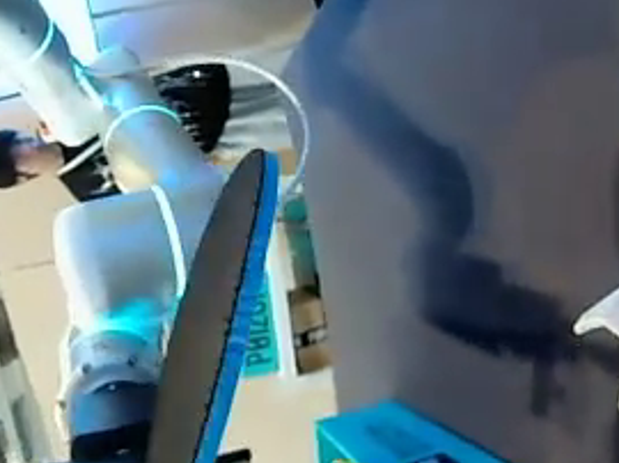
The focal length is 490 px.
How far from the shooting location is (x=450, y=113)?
513 millimetres

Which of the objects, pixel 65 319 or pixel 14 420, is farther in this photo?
pixel 14 420

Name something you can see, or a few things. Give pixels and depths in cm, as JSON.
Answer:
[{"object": "teal shoebox", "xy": [422, 459], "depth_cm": 51.8}]

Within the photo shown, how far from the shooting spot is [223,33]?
7.070 ft

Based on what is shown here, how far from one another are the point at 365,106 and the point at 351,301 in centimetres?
36.3

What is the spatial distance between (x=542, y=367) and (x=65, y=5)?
1.910m

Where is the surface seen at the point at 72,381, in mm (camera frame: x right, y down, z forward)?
(-170, 110, 311)

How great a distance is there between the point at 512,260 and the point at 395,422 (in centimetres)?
32.2

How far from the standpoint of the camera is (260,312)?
70.51 inches

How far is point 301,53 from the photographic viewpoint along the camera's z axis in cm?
89.4

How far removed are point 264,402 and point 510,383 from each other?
2225 mm

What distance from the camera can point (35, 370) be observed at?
2.060 metres

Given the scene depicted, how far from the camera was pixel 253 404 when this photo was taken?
8.168ft

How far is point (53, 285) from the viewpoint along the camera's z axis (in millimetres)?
2041

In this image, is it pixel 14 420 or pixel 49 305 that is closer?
pixel 49 305

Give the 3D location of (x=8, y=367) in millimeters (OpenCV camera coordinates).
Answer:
(-4316, 1981, 5850)

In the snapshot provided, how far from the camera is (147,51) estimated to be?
2033 millimetres

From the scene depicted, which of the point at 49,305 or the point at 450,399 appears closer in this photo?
the point at 450,399
